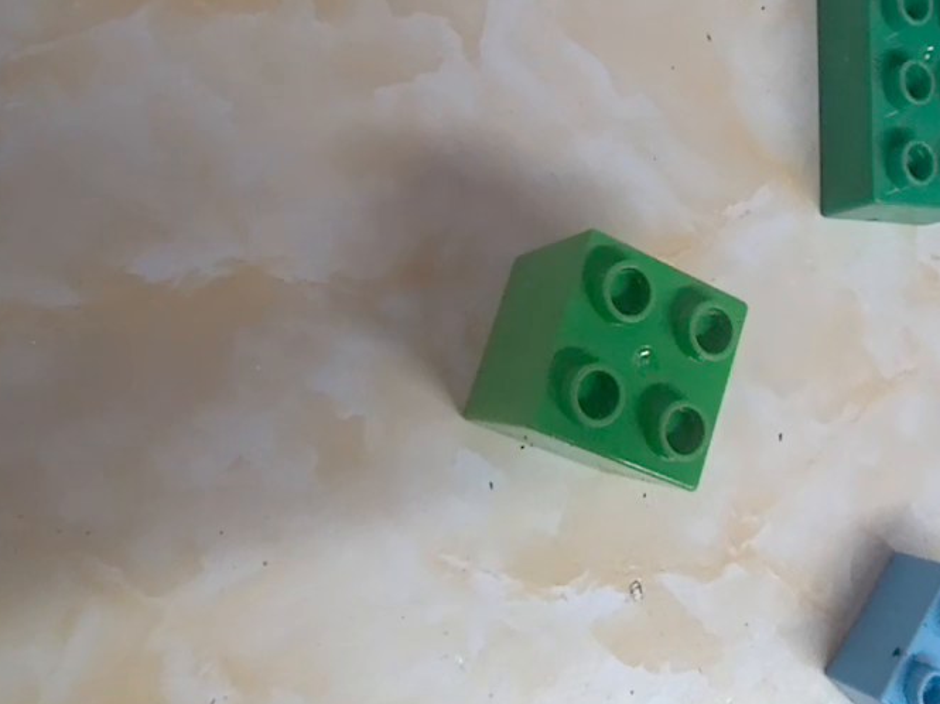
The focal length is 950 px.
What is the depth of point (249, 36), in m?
0.166
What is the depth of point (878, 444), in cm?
21.9
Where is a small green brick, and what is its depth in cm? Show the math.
Pixel: (615, 341)
Opposite edges: (578, 457), (645, 254)
Apparent span = √((645 - 578)² + (457 - 254)²) = 214 px
Actual span ≈ 3.2 cm
Depth = focal length × actual span / apparent span = 950 × 3.2 / 214 = 14.2 cm
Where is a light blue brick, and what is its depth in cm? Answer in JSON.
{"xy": [935, 665], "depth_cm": 19.6}
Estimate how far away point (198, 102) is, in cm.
16.2
